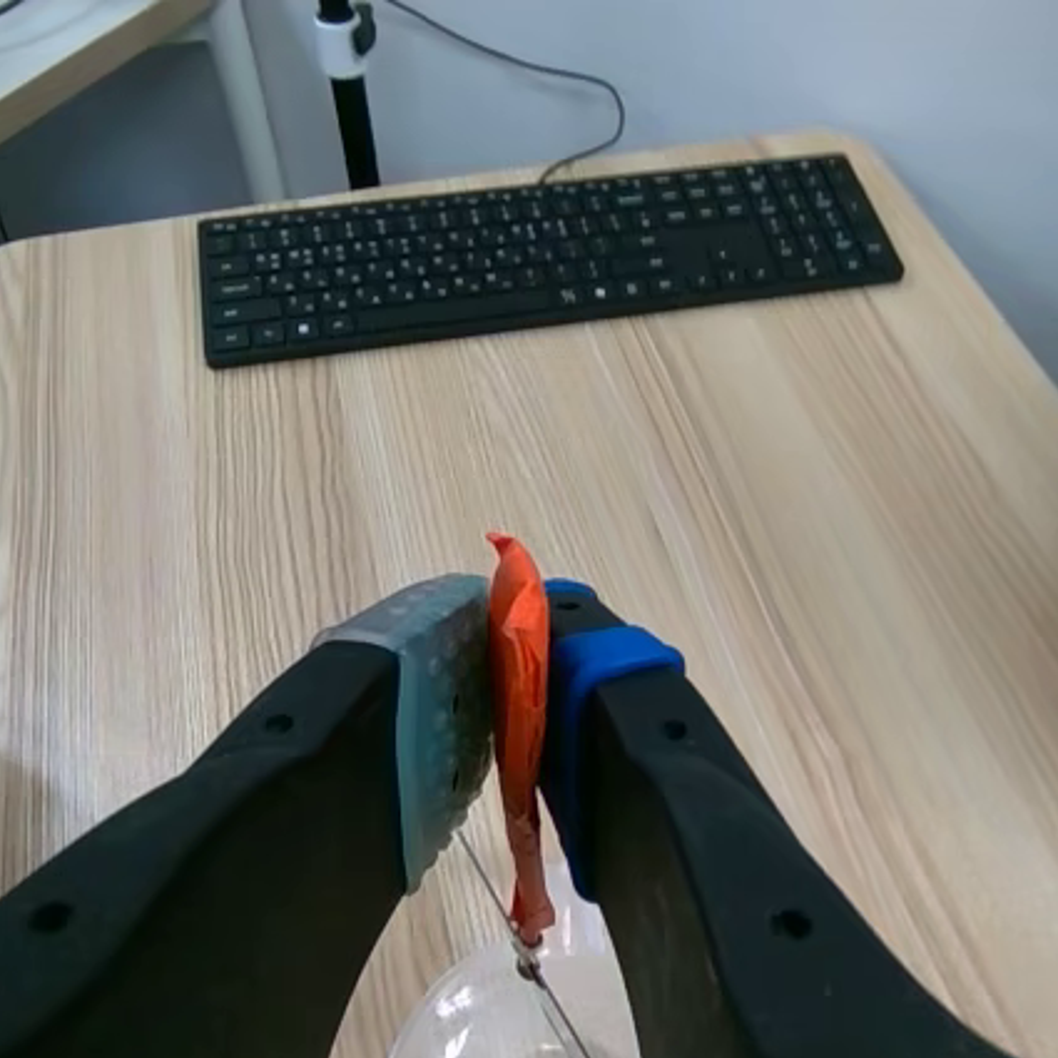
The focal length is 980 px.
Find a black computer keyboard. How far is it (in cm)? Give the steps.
Position in the image: (394, 272)
Edge pixels: (201, 295), (874, 216)
Apparent size = sqrt((874 - 201)^2 + (295 - 216)^2) = 678 px
True size ≈ 41.5 cm
Distance from the camera = focal length * true size / apparent size = 980 * 41.5 / 678 = 60.0 cm
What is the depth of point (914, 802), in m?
0.419
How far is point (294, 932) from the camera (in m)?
0.084
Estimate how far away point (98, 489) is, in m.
0.493
